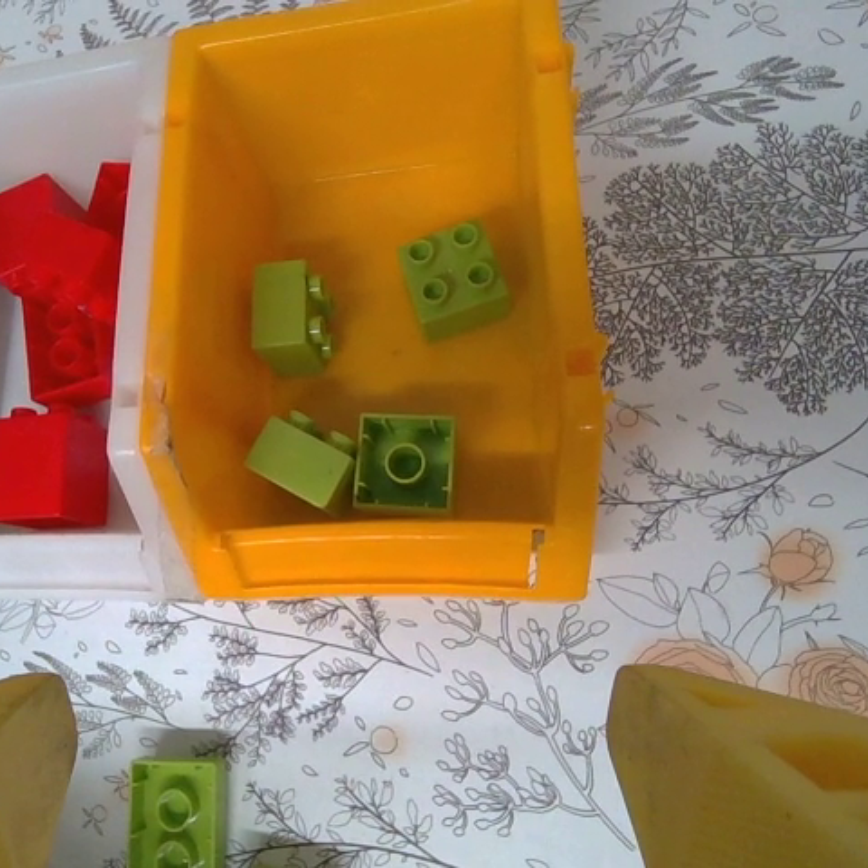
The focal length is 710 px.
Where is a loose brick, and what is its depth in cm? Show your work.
Pixel: (178, 814)
Opposite edges: (131, 809), (226, 809)
Size in the image = 226 − 131 = 95 px
Actual size ≈ 3.3 cm
Distance = focal length × actual size ÷ size in the image = 710 × 3.3 ÷ 95 = 24.7 cm
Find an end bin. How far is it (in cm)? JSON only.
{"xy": [554, 272], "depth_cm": 17.9}
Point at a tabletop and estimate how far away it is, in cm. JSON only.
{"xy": [762, 272], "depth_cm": 24.2}
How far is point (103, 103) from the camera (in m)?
0.245
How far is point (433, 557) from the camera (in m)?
0.206
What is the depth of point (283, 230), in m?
0.285
